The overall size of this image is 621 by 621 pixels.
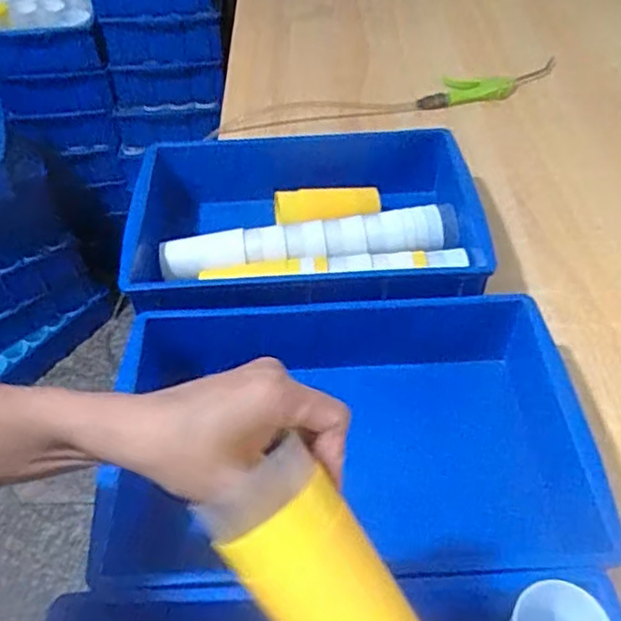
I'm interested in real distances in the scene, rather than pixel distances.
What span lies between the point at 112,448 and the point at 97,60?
4.934ft

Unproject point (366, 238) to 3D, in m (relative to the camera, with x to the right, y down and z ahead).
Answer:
(0.067, -0.085, 0.752)

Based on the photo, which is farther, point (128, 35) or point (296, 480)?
point (128, 35)

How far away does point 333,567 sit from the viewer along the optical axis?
0.978 ft

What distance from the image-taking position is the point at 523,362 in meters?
0.59

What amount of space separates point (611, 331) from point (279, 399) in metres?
0.55

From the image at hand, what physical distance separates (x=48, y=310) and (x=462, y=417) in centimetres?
133.0

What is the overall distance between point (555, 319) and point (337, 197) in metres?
0.31

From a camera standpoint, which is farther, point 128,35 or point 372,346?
point 128,35

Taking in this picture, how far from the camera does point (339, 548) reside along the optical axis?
0.30 meters

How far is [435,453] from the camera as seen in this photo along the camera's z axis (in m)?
0.59

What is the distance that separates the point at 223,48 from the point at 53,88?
0.50m

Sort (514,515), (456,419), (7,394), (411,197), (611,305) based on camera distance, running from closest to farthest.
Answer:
(7,394) → (514,515) → (456,419) → (611,305) → (411,197)

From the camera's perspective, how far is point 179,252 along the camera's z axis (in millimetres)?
767

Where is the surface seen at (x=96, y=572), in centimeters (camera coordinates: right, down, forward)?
(-15.8, 19.4, 47.0)

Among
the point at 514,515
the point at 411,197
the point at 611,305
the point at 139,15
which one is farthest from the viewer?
the point at 139,15

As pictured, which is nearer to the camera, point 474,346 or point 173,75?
point 474,346

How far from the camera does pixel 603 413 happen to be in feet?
2.14

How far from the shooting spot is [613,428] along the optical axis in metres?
0.64

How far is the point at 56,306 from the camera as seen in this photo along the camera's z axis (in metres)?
1.65

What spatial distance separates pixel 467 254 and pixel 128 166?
3.941 feet

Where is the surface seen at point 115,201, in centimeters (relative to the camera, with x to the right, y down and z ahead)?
(-53.4, -30.0, 174.8)

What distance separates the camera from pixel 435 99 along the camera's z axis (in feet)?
3.43
